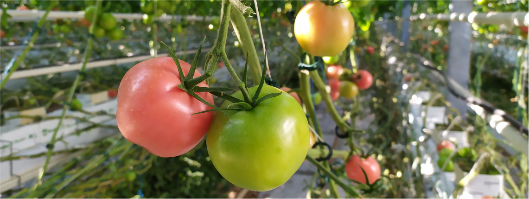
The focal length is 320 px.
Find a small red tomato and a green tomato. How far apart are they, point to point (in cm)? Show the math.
Small red tomato: at (161, 108), depth ≈ 21.9 cm
Green tomato: at (259, 141), depth ≈ 22.4 cm
Difference across the image ≈ 7.1 cm
Depth difference = 22.4 − 21.9 = 0.5 cm
Total distance = √(difference across the image² + depth difference²) = √(7.1² + 0.5²) = 7.1 cm
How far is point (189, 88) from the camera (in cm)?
22.6
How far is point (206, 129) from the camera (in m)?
0.25
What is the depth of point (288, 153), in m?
0.23
